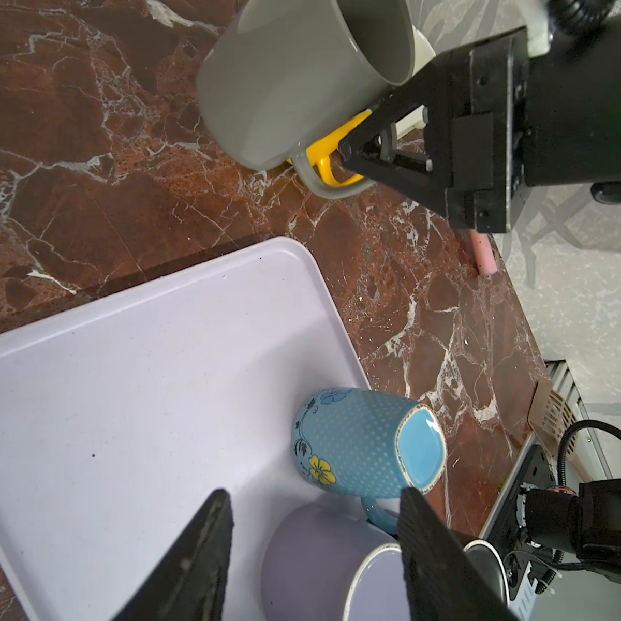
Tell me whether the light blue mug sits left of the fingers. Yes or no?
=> No.
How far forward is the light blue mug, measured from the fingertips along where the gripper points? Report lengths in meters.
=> ~0.114 m.
